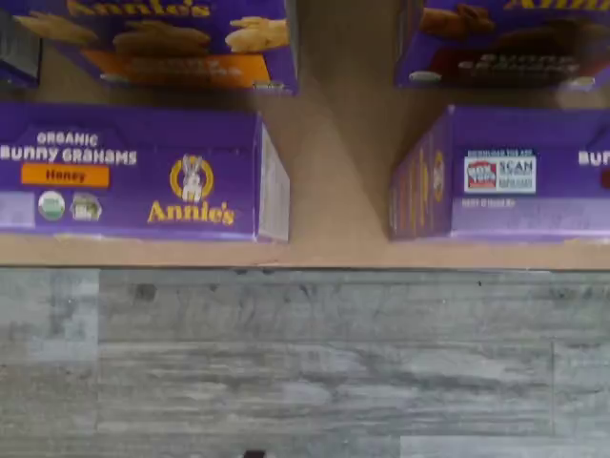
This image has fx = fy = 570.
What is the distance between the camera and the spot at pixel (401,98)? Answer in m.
about 0.407 m

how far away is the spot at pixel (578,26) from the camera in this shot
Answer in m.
about 0.288 m

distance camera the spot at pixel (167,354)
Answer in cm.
about 47.7 cm

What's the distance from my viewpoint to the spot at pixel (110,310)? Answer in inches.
about 18.9 in

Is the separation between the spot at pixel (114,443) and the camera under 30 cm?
no

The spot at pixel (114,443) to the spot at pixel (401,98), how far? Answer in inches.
about 14.0 in

